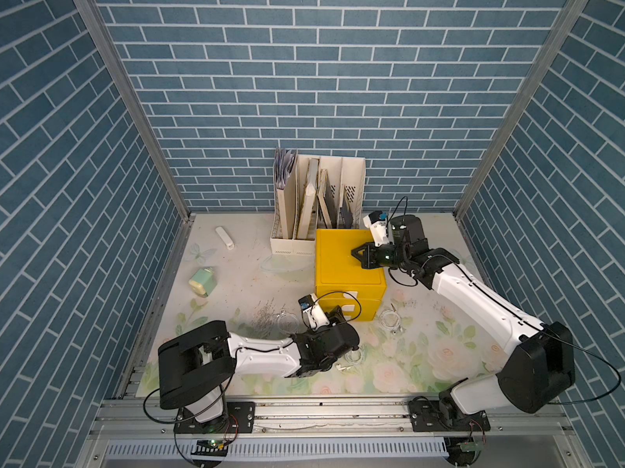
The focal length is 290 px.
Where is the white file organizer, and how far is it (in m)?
(312, 193), 0.940 m
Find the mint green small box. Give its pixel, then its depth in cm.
(202, 281), 93.7 cm
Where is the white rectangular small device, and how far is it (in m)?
(229, 244), 1.094 m
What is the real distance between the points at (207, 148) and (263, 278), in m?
0.511
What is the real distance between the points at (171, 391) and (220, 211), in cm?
93.2
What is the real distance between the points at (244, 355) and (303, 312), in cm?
27.1
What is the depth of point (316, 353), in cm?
64.6
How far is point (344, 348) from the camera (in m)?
0.626
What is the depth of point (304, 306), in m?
0.731
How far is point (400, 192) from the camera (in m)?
1.191
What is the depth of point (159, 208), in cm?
107.4
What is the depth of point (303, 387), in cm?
80.4
